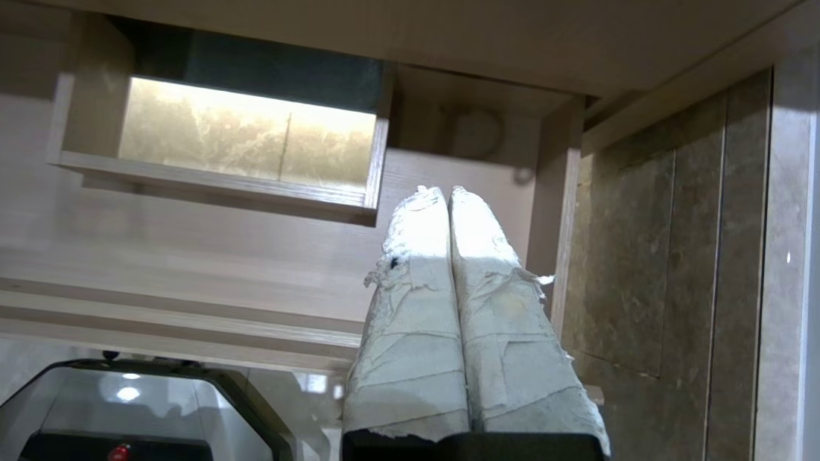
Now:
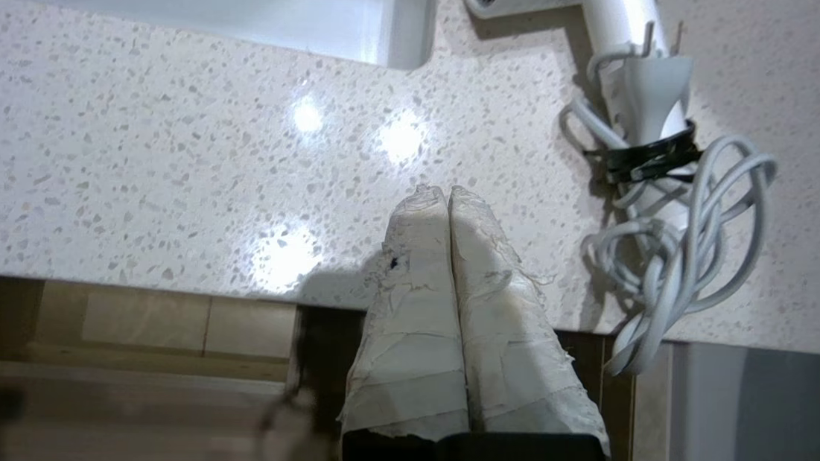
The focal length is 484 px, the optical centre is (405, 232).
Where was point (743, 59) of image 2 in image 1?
out of view
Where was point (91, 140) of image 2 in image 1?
out of view
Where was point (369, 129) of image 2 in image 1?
out of view
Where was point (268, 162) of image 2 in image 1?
out of view
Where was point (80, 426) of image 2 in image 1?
[160, 252]
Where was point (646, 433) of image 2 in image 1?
[786, 211]
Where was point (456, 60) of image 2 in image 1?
out of view
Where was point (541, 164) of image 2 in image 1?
out of view
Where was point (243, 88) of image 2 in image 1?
out of view
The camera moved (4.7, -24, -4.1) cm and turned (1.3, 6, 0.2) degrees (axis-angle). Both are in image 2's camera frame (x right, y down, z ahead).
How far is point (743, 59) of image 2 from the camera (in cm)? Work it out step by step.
Same point in image 1: out of view, so can't triangulate
Estimated depth: about 30.3 cm
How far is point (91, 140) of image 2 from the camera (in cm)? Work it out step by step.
Same point in image 1: out of view, so can't triangulate
Estimated depth: about 22.5 cm
